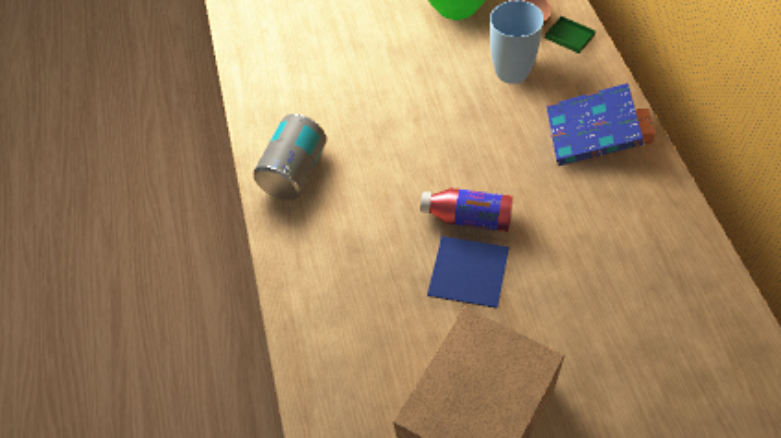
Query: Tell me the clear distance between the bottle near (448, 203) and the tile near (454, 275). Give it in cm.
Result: 2
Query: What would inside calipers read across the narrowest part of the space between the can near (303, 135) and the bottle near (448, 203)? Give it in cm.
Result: 17
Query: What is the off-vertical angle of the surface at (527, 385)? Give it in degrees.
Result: 90
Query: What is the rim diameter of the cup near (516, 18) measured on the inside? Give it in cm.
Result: 8
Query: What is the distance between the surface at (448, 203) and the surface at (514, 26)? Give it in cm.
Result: 35
